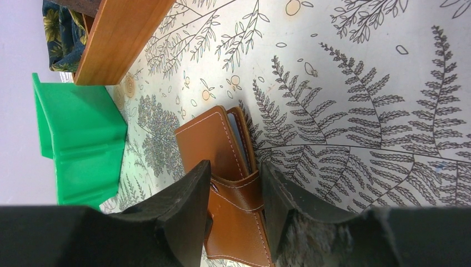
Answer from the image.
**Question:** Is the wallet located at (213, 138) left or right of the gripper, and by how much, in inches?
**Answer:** left: 0.6 inches

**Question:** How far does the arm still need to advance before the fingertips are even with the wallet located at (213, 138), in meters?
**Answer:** 0.016 meters

